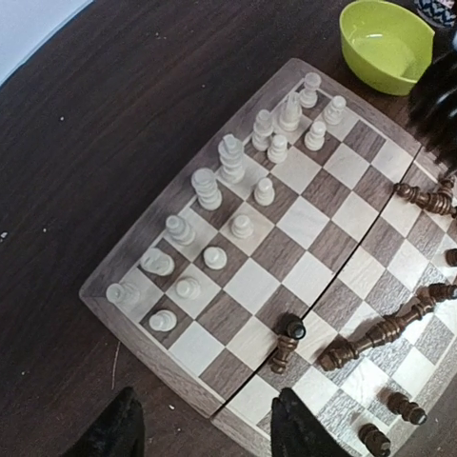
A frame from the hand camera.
**Question:** If the end effector should aim straight at the green bowl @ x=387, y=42, what in-plane move is needed in centimeters? Number only. Count left and down as positive.
**Answer:** (-19.4, -17.0)

**Question:** Is the square wooden chessboard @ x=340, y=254 less than 30 cm away from the gripper tips or not? True or false?
**Answer:** true

**Question:** Is the gripper going to be short of the green bowl even after moving 40 cm in the direction it points? True or false?
**Answer:** false

**Question:** Moving forward 30 cm along where it's aimed, does the hand stay short of the dark pawn @ x=456, y=256? True or false?
**Answer:** false

**Question:** What side-to-side motion aligns the claw with the dark pawn @ x=456, y=256 in centimeters? Number only. Count left as positive.
**Answer:** -19.7

